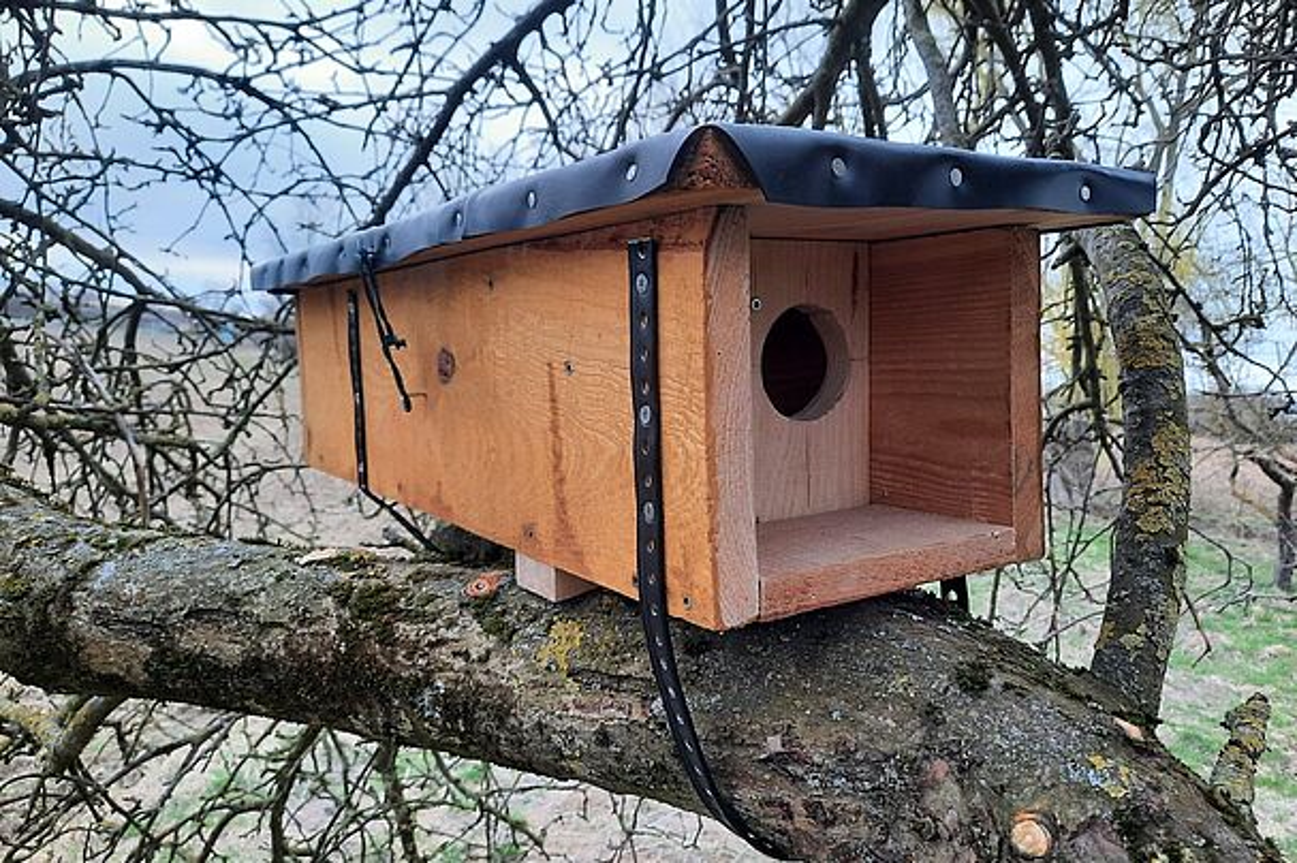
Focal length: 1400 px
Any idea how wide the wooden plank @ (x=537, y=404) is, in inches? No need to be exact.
10 in
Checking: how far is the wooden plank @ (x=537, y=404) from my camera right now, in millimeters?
1119 mm
